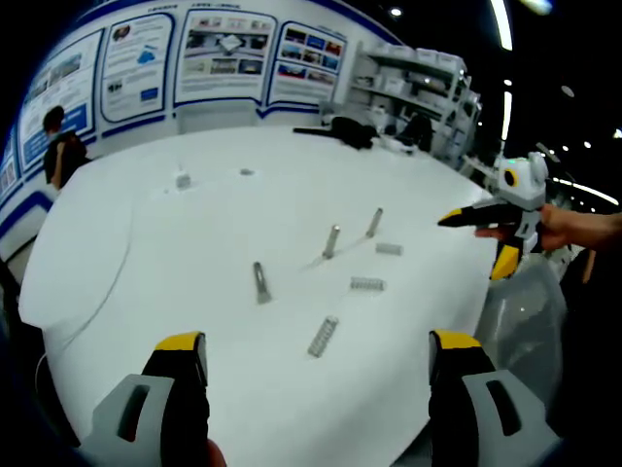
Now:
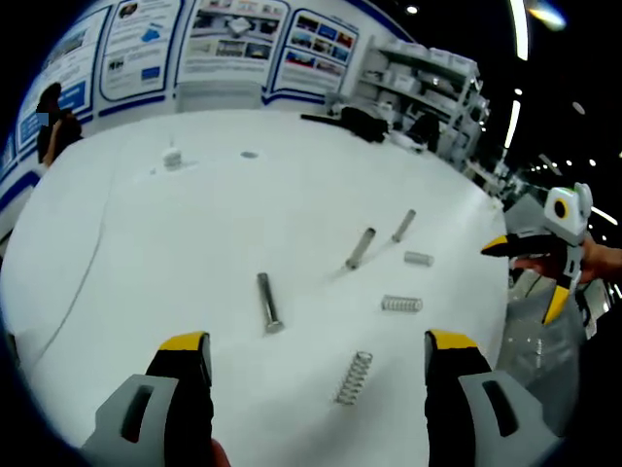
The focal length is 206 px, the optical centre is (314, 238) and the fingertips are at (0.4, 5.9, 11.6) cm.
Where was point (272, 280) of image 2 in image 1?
[264, 266]
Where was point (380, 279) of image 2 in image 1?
[351, 266]
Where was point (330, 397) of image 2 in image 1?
[304, 350]
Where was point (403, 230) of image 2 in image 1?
[375, 226]
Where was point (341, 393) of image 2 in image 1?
[312, 347]
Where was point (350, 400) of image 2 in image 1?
[319, 352]
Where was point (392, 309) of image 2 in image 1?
[359, 288]
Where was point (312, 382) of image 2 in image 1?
[290, 339]
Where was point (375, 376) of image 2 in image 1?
[342, 336]
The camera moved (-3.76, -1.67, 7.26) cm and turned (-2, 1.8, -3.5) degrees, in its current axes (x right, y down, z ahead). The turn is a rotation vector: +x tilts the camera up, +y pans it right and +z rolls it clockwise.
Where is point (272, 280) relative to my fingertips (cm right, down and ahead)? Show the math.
Match in image 1: (264, 266)
Lens distortion: small
Without the rotation = (264, 266) rotated by (2, -1.8, 3.5) degrees = (256, 256)
Parallax in y = 256 - 280 = -24 px
Pixels from centre = 256 - 238 = 18 px
Depth = (focal length * move down - pixels from centre * move ahead) / parallax = (206 * (-1.67) - 18 * 7.26) / (-24) = (-344.02 - 130.68) / (-24) = -474.7 / (-24) = 19.8 cm
Right of the camera: about -4.2 cm
Down from the camera: about 4.2 cm
Offset = (right, down, depth) - fingertips = (-4.2, 4.2, 19.8) - (0.4, 5.9, 11.6) = (-4.6, -1.7, 8.2) cm
If I closed now, would that point be between the fingertips? no
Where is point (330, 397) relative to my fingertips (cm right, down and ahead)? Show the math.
Match in image 1: (304, 350)
Lens distortion: too large to triangulate
Depth: about 13.3 cm
Right of the camera: about 1.3 cm
Down from the camera: about 13.1 cm
Offset = (right, down, depth) - fingertips = (1.3, 13.1, 13.3) - (0.4, 5.9, 11.6) = (0.9, 7.2, 1.7) cm
If I closed now, would that point be between the fingertips? no
